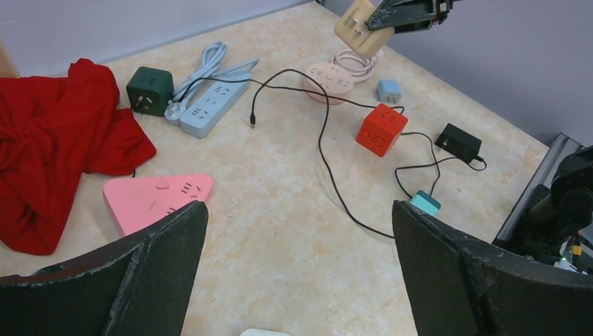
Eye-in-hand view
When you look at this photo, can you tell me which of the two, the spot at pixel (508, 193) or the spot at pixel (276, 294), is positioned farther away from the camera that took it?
The spot at pixel (508, 193) is further away.
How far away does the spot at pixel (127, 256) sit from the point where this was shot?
Depth: 0.083 m.
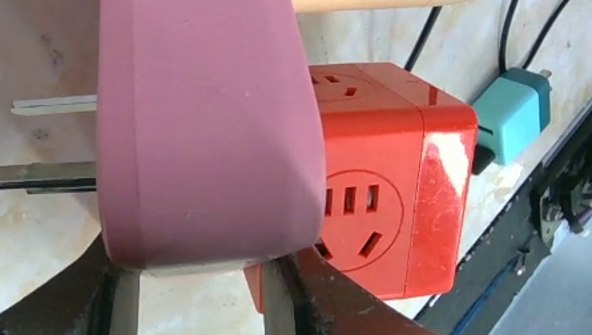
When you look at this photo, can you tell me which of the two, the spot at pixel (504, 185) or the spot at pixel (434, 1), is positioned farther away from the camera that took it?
The spot at pixel (504, 185) is further away.
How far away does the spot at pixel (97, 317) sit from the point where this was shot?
Depth: 0.077 m.
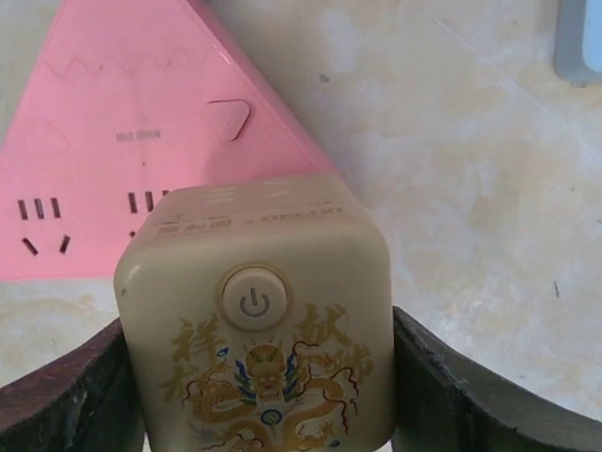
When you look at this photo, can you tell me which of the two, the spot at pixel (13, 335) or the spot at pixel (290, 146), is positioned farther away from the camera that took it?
The spot at pixel (13, 335) is further away.
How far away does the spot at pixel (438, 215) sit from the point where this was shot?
Depth: 0.225 m.
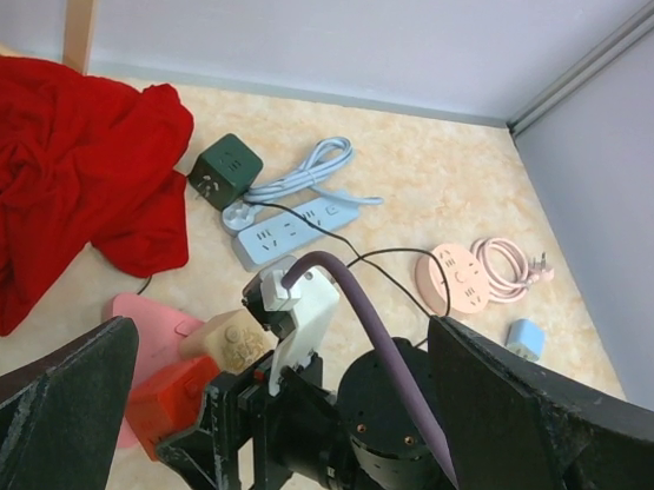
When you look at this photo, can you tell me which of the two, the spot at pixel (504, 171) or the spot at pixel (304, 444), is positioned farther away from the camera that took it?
The spot at pixel (504, 171) is further away.
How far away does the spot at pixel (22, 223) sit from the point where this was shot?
Depth: 0.416 m.
